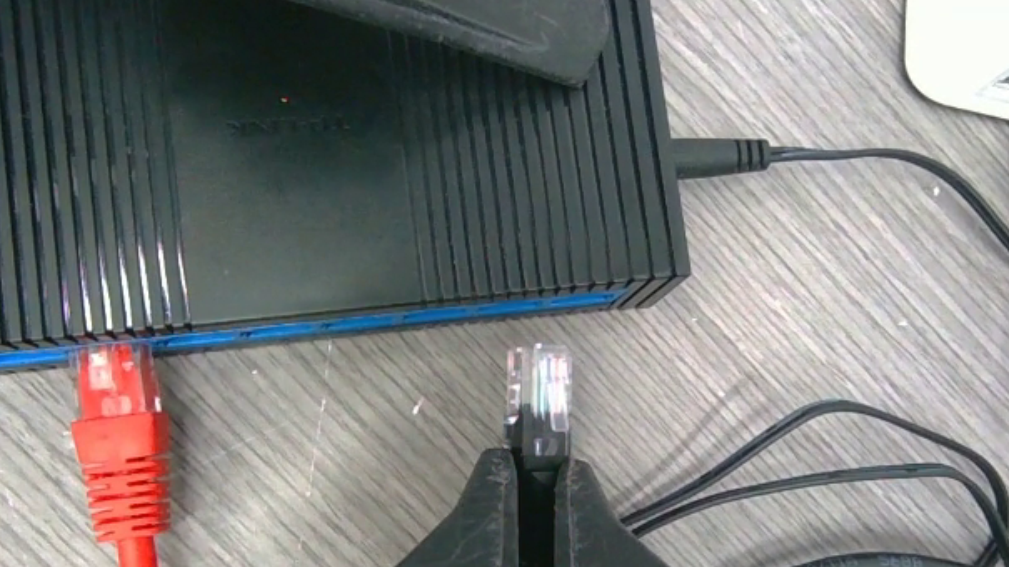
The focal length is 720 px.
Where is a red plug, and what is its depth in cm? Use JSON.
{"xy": [120, 429], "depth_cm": 12.1}
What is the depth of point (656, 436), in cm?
15.9
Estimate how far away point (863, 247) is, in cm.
17.2
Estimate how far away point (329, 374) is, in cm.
14.7
